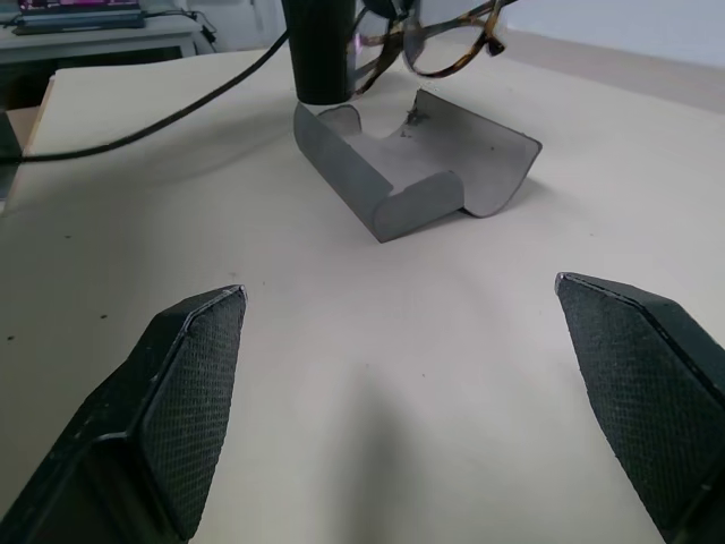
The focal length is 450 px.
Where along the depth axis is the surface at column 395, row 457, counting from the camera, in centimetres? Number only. 14.3
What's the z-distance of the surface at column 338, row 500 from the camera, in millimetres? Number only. 132
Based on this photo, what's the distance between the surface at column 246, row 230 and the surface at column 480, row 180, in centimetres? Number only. 15.2
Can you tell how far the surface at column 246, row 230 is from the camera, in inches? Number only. 10.2
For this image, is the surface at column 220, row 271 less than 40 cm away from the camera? Yes
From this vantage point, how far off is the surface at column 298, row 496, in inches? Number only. 5.2
